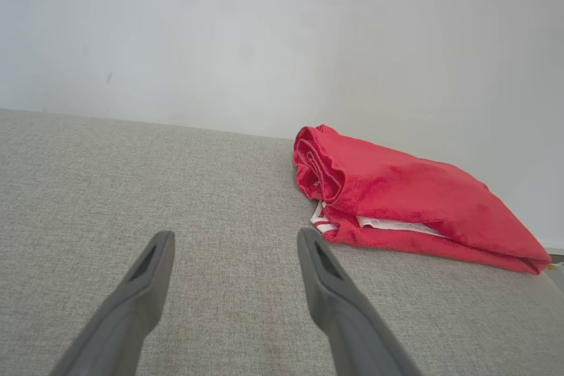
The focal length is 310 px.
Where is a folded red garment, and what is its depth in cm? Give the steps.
Pixel: (409, 195)
Edge pixels: (296, 173), (546, 251)
Size in pixels = √((546 - 296)² + (251 - 173)²) = 262 px
Real size ≈ 22.2 cm
Depth = focal length × real size / size in pixels = 310 × 22.2 / 262 = 26.3 cm
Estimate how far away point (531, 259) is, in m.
0.253
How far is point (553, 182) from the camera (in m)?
0.617
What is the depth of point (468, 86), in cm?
50.2
